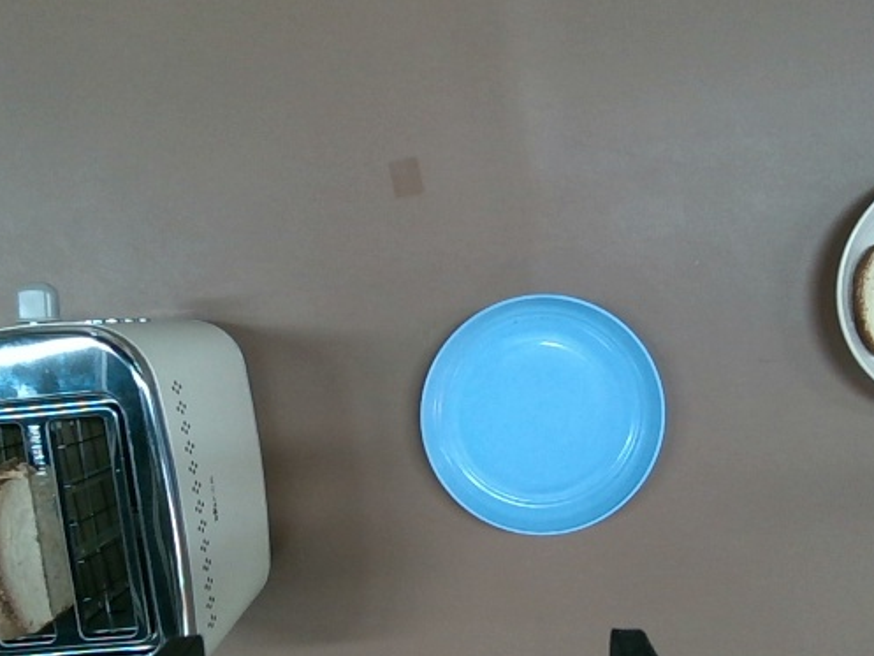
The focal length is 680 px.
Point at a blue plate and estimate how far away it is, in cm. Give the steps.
Position in the image: (542, 414)
Endpoints: (425, 454), (659, 376)
Span in pixels = √((659 − 425)² + (454 − 376)²) = 247 px
Real span ≈ 20.2 cm
Distance from the camera = focal length × real span ÷ span in pixels = 680 × 20.2 ÷ 247 = 55.6 cm
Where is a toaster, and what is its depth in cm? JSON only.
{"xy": [206, 488], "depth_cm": 46.0}
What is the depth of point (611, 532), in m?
0.592
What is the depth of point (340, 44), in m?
0.552
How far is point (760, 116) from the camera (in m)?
0.549
